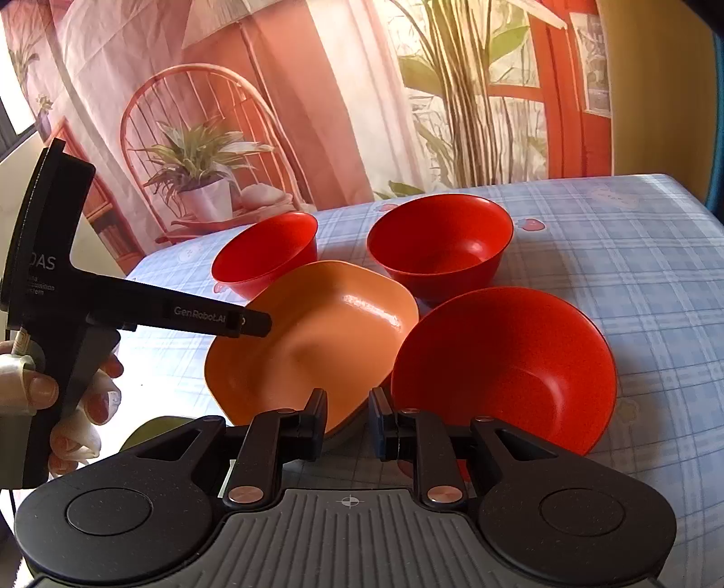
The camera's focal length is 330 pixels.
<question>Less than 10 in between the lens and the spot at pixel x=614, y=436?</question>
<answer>Yes.</answer>
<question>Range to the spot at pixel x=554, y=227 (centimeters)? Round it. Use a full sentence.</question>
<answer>From the viewpoint of this photo, the spot at pixel x=554, y=227 is 28 cm away.</answer>
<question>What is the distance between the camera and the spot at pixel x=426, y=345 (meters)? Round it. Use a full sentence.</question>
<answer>Looking through the camera, the spot at pixel x=426, y=345 is about 0.19 m away.</answer>
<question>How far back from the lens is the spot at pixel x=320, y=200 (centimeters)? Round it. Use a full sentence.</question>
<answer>Relative to the camera, the spot at pixel x=320, y=200 sits at a depth of 57 cm.</answer>
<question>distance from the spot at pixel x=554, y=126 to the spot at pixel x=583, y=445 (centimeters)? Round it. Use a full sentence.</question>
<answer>Measured point to point, the spot at pixel x=554, y=126 and the spot at pixel x=583, y=445 are 42 cm apart.</answer>
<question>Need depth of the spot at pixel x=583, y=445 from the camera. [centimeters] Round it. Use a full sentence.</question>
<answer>From the viewpoint of this photo, the spot at pixel x=583, y=445 is 11 cm away.</answer>
